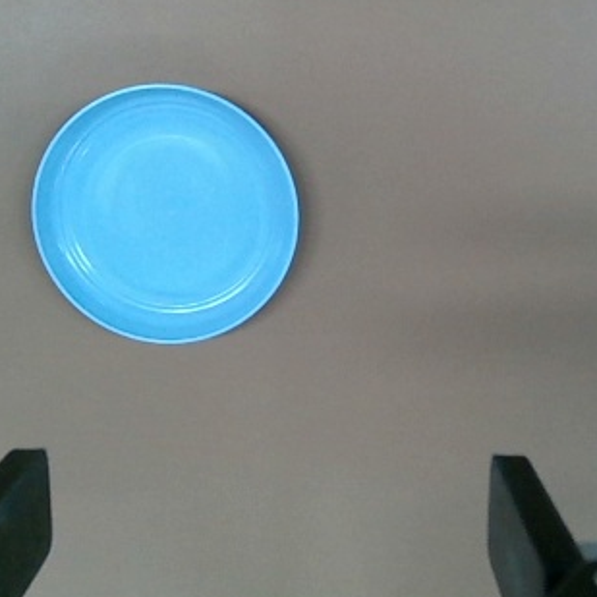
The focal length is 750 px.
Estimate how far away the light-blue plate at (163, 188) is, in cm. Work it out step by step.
True span ≈ 20.0 cm
Edges: (31, 214), (298, 214)
Apparent span = 298 − 31 = 267 px
Distance from the camera = focal length × true span ÷ apparent span = 750 × 20.0 ÷ 267 = 56.2 cm
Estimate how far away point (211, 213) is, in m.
0.57
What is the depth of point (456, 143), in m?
0.57
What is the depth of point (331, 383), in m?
0.61
